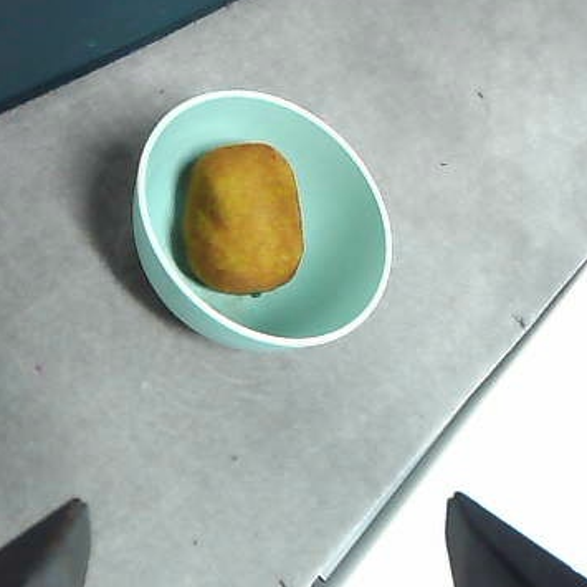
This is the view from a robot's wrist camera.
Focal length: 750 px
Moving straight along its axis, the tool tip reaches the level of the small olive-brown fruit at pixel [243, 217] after 21.7 cm.
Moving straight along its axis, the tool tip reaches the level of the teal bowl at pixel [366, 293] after 21.8 cm.
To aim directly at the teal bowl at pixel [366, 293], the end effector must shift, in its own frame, down.
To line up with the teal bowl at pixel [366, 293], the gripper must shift right.
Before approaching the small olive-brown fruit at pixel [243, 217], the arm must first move 1.3 cm to the left and 0.6 cm up.
